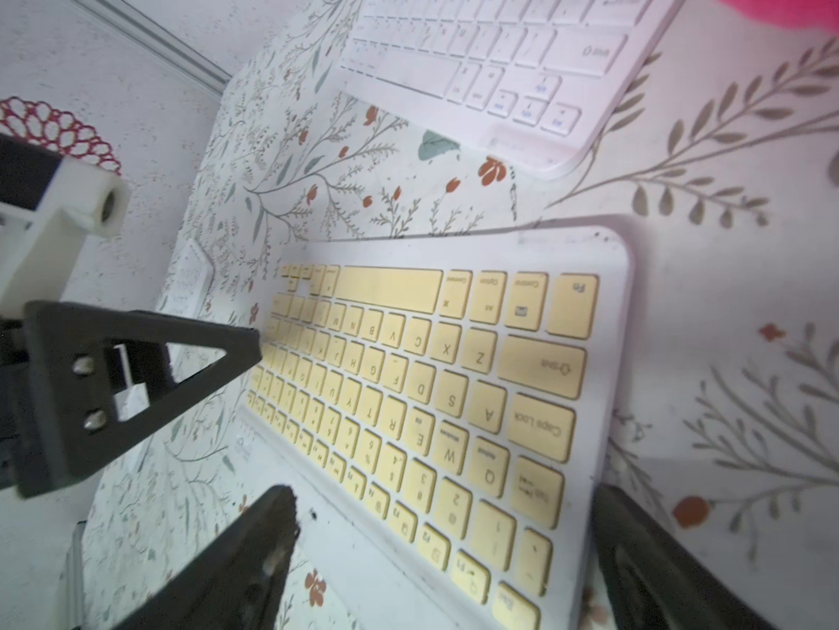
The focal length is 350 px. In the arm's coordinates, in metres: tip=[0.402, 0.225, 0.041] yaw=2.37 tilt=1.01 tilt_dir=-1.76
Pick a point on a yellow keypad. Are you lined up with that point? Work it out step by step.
Yellow keypad: at (435, 392)
Going straight down, the gripper lands at: (500, 498)
Offset right in the picture ~ -0.029 m
Offset up in the picture ~ 0.034 m
Picture right, in the arm's axes = (cos(yaw), sin(yaw)) = (cos(2.37), sin(2.37)) = (-0.717, 0.697)
Picture up, in the arm's axes = (-sin(yaw), cos(yaw)) = (-0.697, -0.717)
Move = offset right * picture right + offset up * picture up = -0.029 * (-0.717, 0.697) + 0.034 * (-0.697, -0.717) = (-0.003, -0.045) m
New position = tip + move = (0.402, 0.225) + (-0.003, -0.045) = (0.399, 0.180) m
Distance to move = sqrt((-0.003)**2 + (-0.045)**2) = 0.045 m
Lined up (within 0.02 m)? 0.045 >= 0.02, so no
